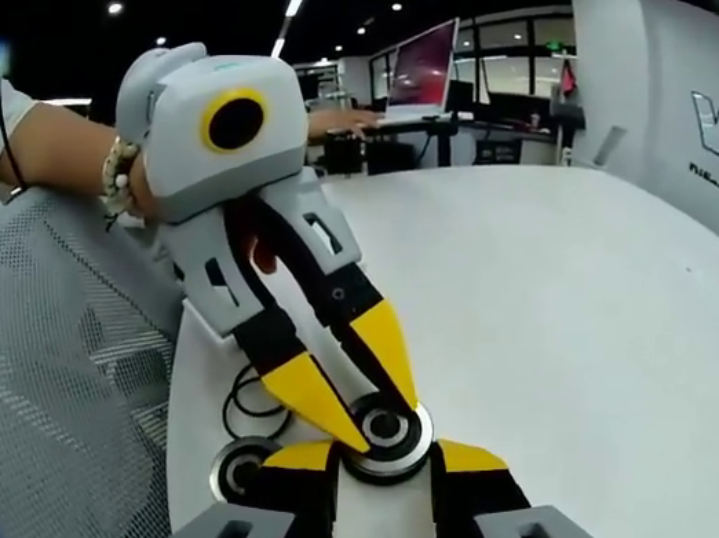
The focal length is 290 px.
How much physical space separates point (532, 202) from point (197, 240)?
449mm

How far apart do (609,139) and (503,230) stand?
2055mm

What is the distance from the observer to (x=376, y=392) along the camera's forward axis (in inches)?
4.93

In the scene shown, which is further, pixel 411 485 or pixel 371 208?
pixel 371 208

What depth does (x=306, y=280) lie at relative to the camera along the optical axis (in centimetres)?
13.4

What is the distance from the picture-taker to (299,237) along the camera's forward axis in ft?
0.422

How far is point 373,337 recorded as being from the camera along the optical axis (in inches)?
4.69

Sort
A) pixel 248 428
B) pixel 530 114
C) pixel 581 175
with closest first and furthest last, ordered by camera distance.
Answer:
pixel 248 428, pixel 581 175, pixel 530 114

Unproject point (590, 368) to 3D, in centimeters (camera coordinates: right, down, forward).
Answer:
(14.6, 6.0, 13.4)

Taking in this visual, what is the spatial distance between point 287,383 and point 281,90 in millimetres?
110

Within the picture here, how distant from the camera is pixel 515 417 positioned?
0.392 feet

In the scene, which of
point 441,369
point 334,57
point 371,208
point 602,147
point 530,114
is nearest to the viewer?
point 441,369

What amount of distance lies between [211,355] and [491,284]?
22.1cm

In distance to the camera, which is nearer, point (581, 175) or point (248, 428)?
point (248, 428)

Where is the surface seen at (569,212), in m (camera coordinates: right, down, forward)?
(0.319, -0.097, 0.358)

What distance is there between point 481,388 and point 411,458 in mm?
63

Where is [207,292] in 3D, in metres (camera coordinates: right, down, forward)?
(-0.061, 0.008, 0.106)

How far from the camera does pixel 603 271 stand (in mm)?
220

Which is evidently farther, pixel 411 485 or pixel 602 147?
pixel 602 147

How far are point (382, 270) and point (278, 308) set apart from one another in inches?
5.83

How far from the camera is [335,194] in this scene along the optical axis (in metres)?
0.456

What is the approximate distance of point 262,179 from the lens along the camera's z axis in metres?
0.117

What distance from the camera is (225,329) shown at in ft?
0.342
